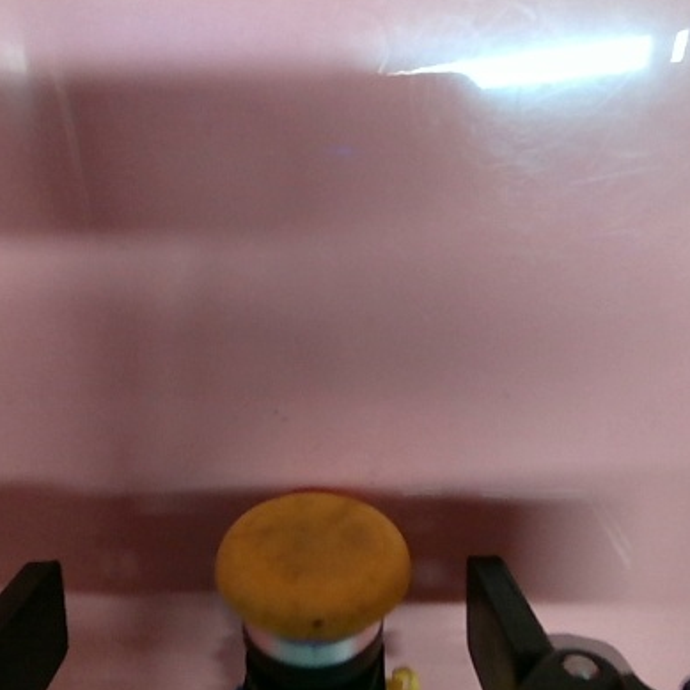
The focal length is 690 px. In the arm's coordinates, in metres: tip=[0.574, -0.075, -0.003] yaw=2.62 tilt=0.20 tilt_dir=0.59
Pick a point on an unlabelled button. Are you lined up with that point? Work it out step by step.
Unlabelled button: pixel (313, 586)
Spot straight below the gripper: (267, 580)
Error right in the picture ≈ 0.013 m
Error up in the picture ≈ 0.018 m
Picture right, in the arm's axes = (cos(yaw), sin(yaw)) = (cos(2.62), sin(2.62)) = (-0.867, 0.498)
Picture up, in the arm's axes = (-sin(yaw), cos(yaw)) = (-0.498, -0.867)
Move = error right * picture right + error up * picture up = 0.013 * (-0.867, 0.498) + 0.018 * (-0.498, -0.867) = (-0.020, -0.009) m
New position = tip + move = (0.574, -0.075) + (-0.020, -0.009) = (0.554, -0.084) m
Length of the move = sqrt((-0.020)^2 + (-0.009)^2) = 0.022 m
Lined up (within 0.02 m)? 0.022 >= 0.02, so no
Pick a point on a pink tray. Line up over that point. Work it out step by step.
Pink tray: pixel (309, 171)
Spot straight below the gripper: (267, 580)
Error right in the picture ≈ 0.011 m
Error up in the picture ≈ 0.095 m
Picture right, in the arm's axes = (cos(yaw), sin(yaw)) = (cos(2.62), sin(2.62)) = (-0.867, 0.498)
Picture up, in the arm's axes = (-sin(yaw), cos(yaw)) = (-0.498, -0.867)
Move = error right * picture right + error up * picture up = 0.011 * (-0.867, 0.498) + 0.095 * (-0.498, -0.867) = (-0.057, -0.077) m
New position = tip + move = (0.574, -0.075) + (-0.057, -0.077) = (0.517, -0.152) m
Length of the move = sqrt((-0.057)^2 + (-0.077)^2) = 0.096 m
Lined up before moving (within 0.02 m)? 0.096 >= 0.02, so no
